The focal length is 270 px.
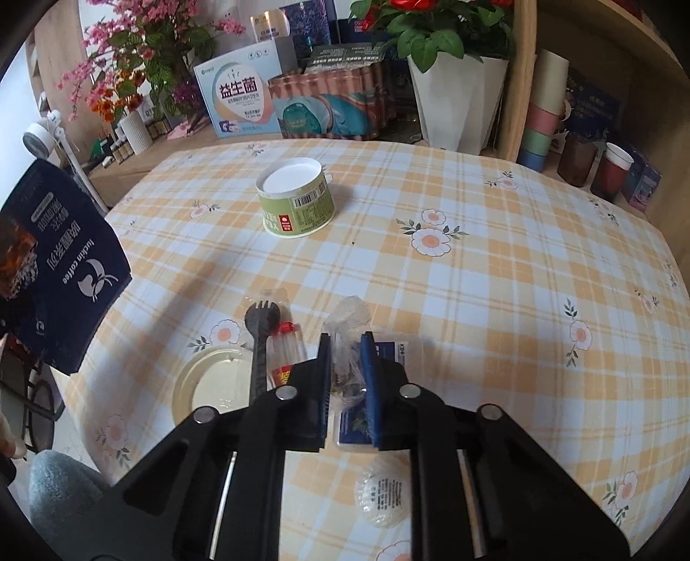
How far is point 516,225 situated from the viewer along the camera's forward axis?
255mm

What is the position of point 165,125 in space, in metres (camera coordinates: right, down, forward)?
(-0.814, -0.682, 0.851)

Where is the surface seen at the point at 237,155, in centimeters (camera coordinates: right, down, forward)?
(-20.6, -23.0, 43.9)

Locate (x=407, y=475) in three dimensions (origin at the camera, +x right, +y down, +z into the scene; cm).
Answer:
(3.8, 12.1, 12.6)

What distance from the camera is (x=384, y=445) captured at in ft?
0.215

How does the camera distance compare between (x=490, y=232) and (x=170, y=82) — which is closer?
(x=490, y=232)

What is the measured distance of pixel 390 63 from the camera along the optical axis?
42.1cm

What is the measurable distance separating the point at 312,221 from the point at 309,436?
23.0cm

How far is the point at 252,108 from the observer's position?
20.40 inches

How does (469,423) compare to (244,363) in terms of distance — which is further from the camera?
(244,363)

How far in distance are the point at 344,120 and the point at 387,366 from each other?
1.423 ft

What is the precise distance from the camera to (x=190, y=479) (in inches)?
1.58

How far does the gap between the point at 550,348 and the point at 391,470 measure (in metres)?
0.160

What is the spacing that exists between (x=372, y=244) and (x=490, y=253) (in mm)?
118

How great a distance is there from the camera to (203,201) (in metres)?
0.350

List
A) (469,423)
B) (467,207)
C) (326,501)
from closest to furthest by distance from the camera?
(469,423) → (326,501) → (467,207)

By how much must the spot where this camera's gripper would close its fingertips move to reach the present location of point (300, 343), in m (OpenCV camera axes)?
(-0.036, 0.015, 0.070)

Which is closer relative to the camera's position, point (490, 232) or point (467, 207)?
point (490, 232)

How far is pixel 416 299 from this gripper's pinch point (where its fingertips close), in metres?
0.104

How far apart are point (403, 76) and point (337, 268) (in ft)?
1.740

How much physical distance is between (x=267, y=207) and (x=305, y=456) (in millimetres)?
226

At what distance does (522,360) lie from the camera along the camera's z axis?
0.550 ft

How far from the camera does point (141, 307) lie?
0.240m

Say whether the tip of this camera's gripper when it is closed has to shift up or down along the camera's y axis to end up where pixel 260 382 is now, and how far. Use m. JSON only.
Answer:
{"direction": "down", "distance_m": 0.034}

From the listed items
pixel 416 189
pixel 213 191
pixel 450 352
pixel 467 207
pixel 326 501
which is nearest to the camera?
pixel 326 501

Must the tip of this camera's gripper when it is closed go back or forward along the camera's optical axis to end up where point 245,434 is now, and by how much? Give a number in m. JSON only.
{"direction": "back", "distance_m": 0.072}

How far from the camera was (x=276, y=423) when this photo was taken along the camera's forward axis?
63mm
